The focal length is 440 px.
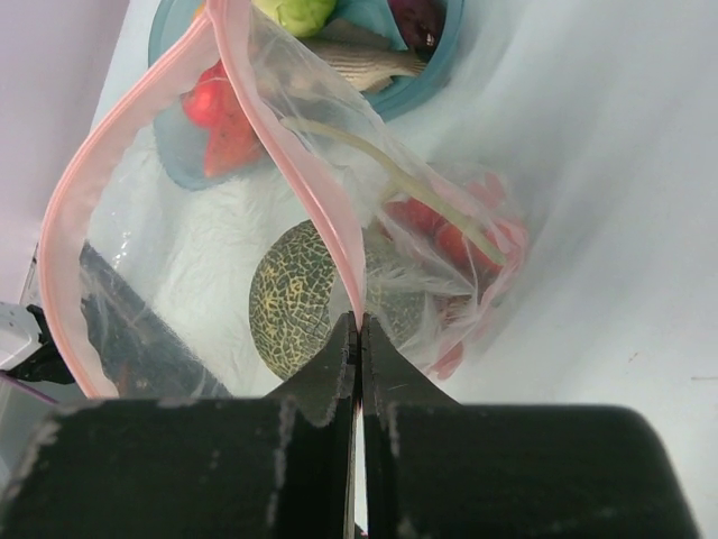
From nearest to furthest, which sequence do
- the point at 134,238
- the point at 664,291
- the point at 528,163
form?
1. the point at 134,238
2. the point at 664,291
3. the point at 528,163

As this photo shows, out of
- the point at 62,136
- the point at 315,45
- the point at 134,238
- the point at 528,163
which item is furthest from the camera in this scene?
the point at 62,136

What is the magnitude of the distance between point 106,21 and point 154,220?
23.89 inches

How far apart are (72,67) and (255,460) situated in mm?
867

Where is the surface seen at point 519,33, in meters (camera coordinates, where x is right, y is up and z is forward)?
(0.132, 0.195, 0.375)

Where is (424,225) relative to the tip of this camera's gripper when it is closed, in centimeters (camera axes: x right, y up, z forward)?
(3.0, 3.6, 6.1)

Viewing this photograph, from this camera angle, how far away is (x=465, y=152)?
0.40 meters

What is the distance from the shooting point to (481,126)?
1.280 ft

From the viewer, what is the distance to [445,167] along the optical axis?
0.40 metres

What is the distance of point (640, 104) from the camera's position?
0.33 m

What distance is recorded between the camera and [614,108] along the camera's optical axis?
0.34 m

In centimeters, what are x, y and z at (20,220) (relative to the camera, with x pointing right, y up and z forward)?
(-59.8, 7.5, 76.7)

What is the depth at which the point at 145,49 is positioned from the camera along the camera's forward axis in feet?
2.11

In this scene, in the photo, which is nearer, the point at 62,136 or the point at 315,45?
the point at 315,45

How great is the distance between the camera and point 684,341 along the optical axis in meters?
0.32

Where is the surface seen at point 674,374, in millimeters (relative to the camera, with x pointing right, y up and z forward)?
(226, -80, 318)

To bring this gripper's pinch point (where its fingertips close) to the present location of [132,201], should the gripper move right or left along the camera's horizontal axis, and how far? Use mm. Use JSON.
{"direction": "left", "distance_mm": 146}

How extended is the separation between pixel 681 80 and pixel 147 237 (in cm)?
38.9

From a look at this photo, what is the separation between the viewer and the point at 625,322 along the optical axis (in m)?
0.33

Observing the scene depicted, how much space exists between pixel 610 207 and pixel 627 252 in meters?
0.04

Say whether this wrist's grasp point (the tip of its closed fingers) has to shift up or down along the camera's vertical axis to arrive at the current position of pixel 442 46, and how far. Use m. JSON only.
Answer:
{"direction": "up", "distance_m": 0.179}

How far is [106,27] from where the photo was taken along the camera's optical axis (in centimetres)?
70.1

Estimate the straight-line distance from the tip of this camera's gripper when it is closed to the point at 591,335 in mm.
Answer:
268

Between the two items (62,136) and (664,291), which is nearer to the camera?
(664,291)

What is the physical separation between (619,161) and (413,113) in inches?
7.18

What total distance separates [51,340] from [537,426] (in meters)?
0.63

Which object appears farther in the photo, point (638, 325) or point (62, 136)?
point (62, 136)
